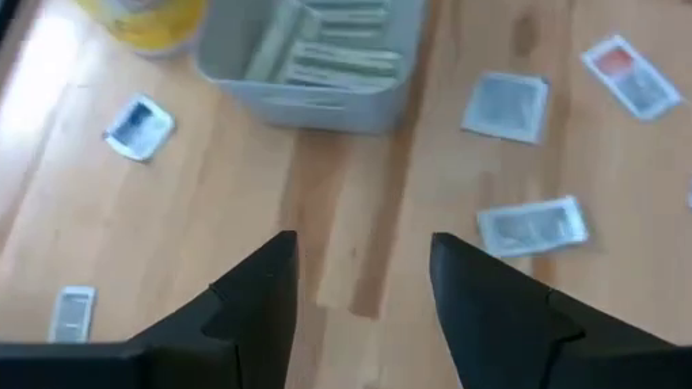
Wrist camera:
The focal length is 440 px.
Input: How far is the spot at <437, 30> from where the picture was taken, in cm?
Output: 33cm
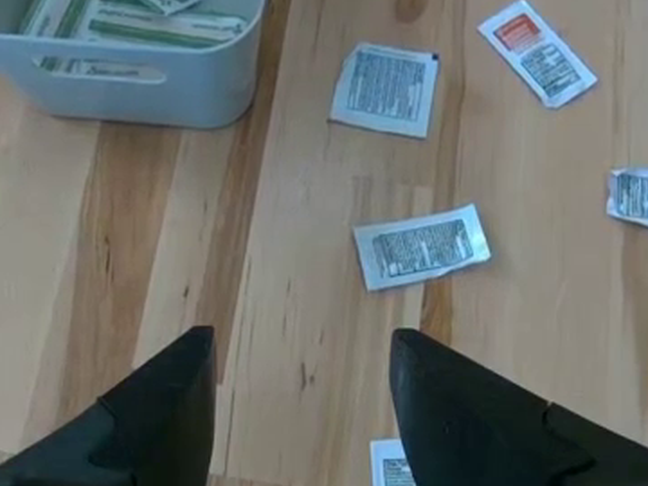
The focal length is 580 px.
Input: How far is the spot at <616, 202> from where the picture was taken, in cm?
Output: 31cm
